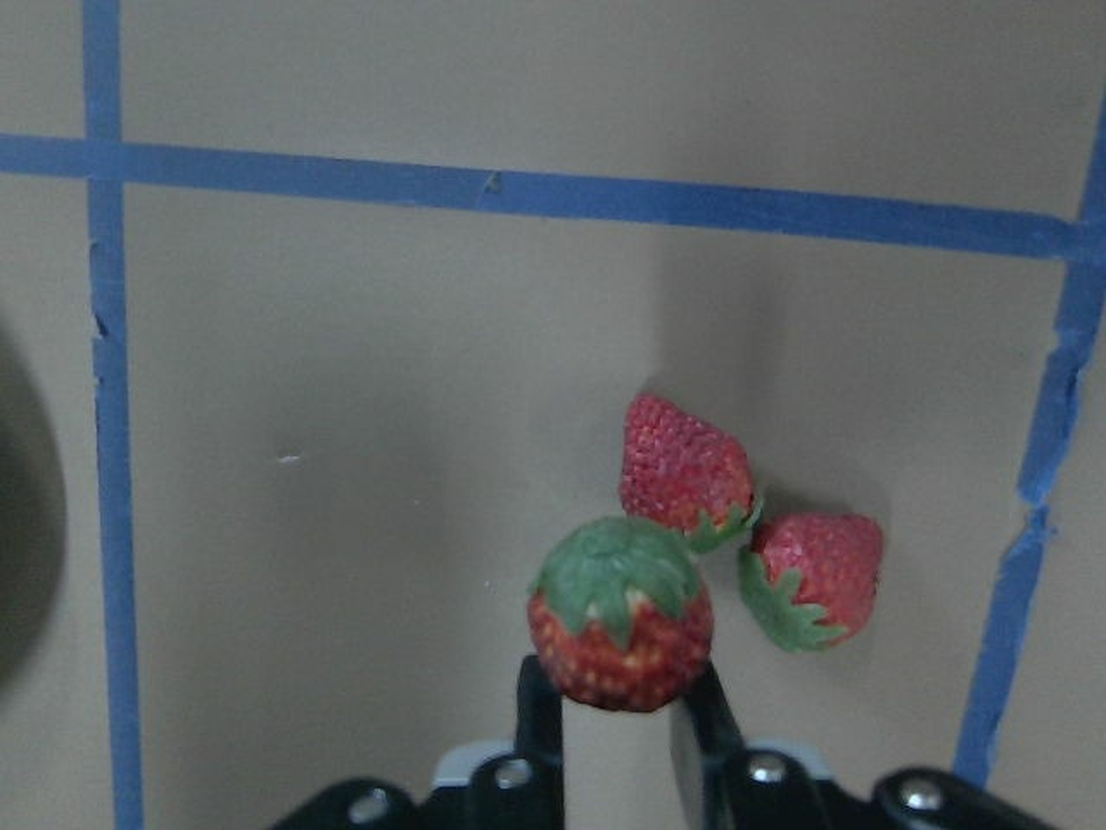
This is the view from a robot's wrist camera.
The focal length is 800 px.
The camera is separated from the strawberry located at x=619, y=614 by 0.125 m.
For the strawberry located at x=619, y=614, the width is 0.029 m.
